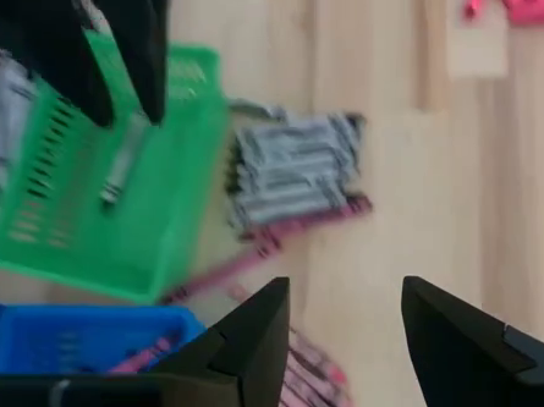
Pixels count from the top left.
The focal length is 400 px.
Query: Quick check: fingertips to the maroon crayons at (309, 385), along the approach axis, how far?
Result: 95 millimetres forward.
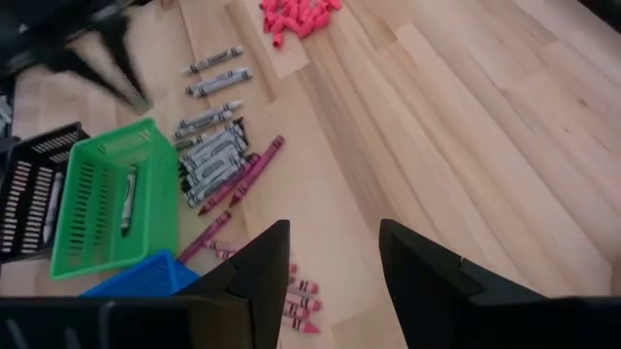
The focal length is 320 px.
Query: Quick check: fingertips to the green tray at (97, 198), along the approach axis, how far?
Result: 236 millimetres forward.
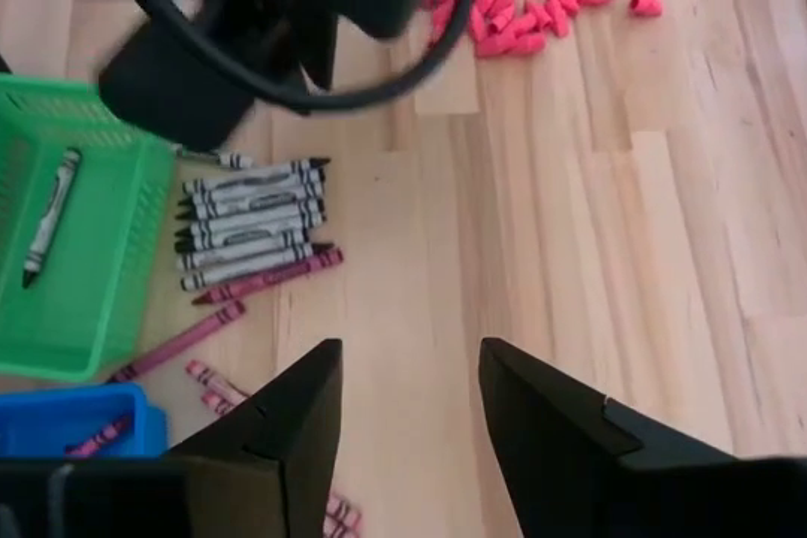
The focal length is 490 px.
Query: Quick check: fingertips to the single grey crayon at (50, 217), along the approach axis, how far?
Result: 184 millimetres forward.
